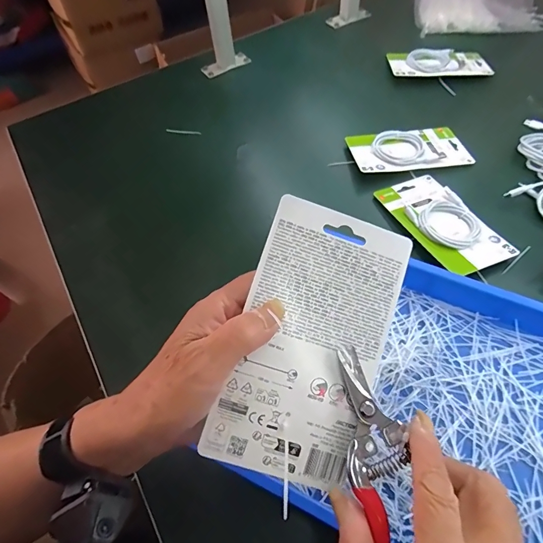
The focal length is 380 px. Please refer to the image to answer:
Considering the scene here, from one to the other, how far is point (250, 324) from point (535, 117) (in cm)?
62.6

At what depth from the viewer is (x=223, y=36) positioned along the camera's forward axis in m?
0.698

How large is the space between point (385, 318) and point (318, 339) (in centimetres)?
4.9

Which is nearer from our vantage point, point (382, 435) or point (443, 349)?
point (382, 435)

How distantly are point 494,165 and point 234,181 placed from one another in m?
0.391

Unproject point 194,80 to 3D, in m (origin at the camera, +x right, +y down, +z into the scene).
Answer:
(-0.151, -0.375, 0.738)

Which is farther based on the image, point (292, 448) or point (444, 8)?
point (444, 8)

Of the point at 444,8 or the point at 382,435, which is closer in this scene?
the point at 382,435

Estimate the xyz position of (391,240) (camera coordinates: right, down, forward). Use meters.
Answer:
(0.084, -0.022, 0.264)

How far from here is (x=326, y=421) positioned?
251mm

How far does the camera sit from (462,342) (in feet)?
1.371

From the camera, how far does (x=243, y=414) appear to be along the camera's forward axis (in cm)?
24.4

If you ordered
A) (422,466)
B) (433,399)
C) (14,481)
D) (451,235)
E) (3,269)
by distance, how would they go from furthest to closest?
(3,269) > (451,235) > (433,399) > (14,481) > (422,466)

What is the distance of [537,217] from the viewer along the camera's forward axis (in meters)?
0.501

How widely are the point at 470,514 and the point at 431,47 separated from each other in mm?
761

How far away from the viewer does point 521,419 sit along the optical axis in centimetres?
36.8

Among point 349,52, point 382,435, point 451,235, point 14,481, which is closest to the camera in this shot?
point 382,435

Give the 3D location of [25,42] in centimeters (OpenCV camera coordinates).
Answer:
(-125.1, -116.6, 190.9)

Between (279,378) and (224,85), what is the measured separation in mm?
657

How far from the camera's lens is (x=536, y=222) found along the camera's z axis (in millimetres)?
501

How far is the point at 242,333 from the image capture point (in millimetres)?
230

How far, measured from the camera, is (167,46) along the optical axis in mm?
1588

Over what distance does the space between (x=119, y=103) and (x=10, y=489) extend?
0.650m
